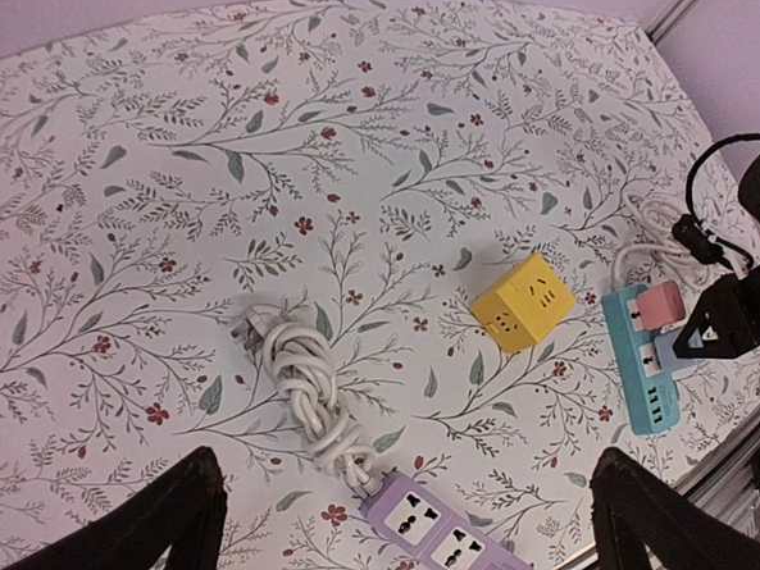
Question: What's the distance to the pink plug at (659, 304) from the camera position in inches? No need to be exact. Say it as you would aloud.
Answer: Fifteen inches.

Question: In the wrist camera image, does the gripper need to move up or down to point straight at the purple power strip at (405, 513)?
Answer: Down.

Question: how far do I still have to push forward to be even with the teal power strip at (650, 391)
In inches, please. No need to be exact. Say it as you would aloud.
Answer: Nine inches.

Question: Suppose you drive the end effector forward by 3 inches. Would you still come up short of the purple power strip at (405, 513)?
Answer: Yes.

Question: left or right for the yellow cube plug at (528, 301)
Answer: Right.

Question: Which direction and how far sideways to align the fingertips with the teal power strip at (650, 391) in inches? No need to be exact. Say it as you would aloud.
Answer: Right: ten inches.

